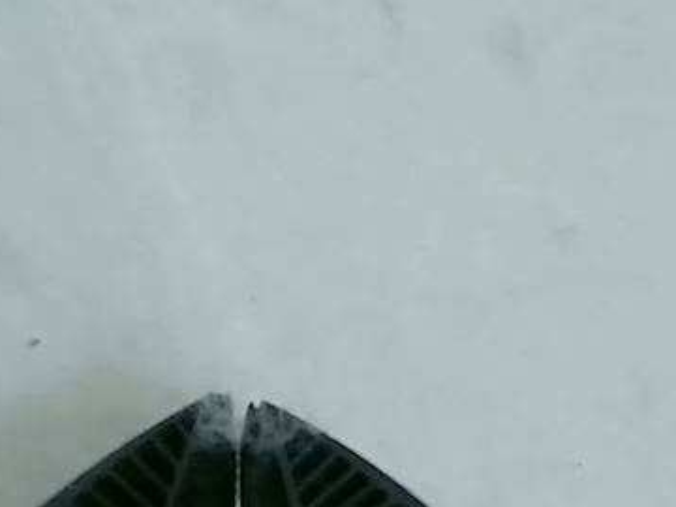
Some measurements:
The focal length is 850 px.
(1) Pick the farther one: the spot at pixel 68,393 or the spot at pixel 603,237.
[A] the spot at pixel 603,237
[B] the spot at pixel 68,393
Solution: A
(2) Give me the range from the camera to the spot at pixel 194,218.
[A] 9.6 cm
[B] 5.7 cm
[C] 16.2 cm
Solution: C
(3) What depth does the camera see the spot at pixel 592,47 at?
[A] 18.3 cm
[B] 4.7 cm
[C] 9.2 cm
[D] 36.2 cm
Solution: A
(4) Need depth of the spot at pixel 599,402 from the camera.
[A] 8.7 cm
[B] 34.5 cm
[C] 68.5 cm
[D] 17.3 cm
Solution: D
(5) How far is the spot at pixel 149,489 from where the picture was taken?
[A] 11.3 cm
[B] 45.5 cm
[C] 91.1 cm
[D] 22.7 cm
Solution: A
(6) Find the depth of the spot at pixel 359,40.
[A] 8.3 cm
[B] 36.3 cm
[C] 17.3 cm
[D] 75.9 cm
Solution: C
